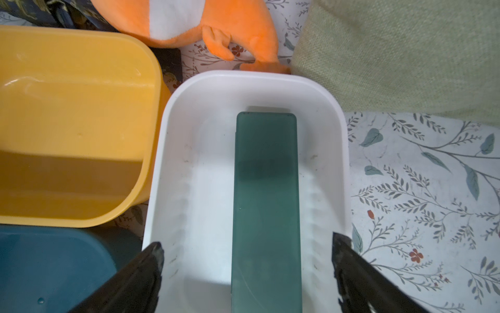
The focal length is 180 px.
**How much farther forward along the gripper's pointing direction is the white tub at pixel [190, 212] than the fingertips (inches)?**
3 in

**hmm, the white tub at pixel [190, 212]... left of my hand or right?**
left

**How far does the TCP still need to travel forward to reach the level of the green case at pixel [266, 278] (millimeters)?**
33 mm

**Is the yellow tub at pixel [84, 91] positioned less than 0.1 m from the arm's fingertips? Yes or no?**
no

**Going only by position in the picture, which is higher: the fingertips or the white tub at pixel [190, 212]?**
the white tub at pixel [190, 212]

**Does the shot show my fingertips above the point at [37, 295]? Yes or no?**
yes

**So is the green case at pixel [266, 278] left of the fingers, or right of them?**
right

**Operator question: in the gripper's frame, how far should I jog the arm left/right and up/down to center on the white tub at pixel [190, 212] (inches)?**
3 in to the left, 2 in down

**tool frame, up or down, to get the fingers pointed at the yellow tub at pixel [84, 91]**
up

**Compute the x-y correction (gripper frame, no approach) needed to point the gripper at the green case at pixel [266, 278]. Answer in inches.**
1 in to the right, 3 in down

